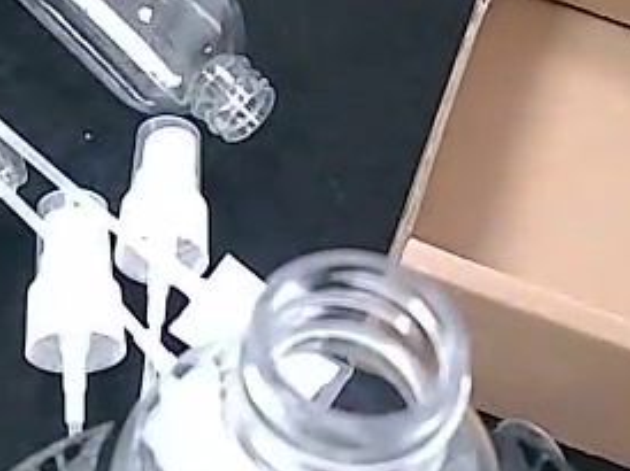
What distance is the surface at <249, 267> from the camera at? Roughly 26.0 centimeters.
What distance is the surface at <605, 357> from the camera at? Roughly 21.3 centimeters.
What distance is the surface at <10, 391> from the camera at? Roughly 23.6 centimeters.
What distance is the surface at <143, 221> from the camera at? Roughly 24.6 centimeters.
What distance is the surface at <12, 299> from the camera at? Roughly 24.7 centimeters.
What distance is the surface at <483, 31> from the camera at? Roughly 30.7 centimeters.
